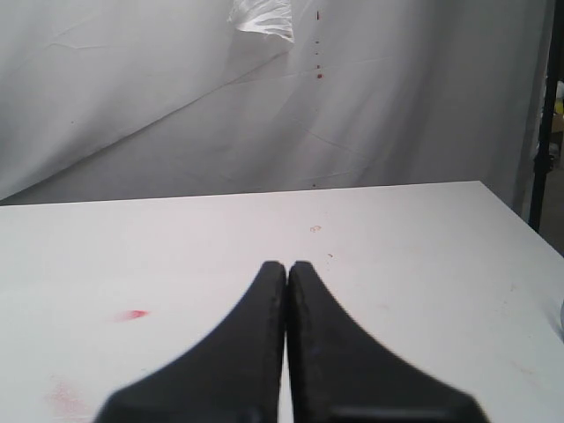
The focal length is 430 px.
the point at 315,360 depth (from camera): 7 cm
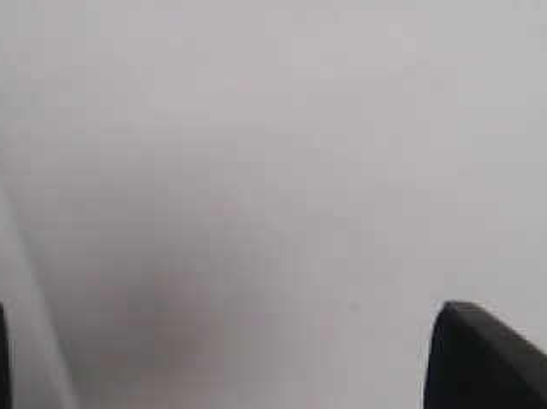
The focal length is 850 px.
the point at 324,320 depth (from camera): 18 cm
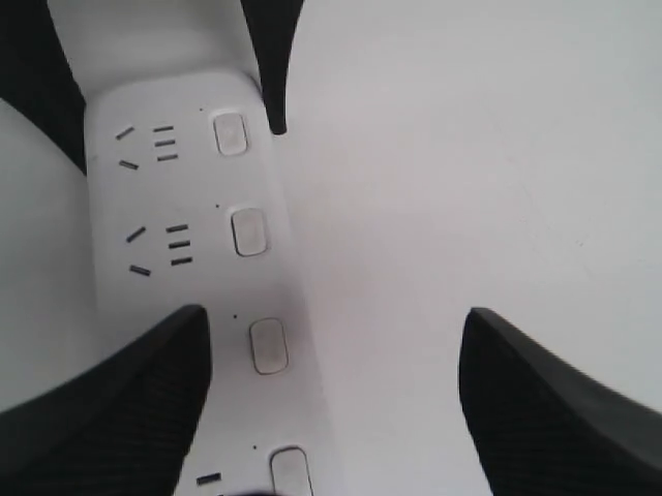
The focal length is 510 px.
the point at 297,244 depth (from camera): 21 cm
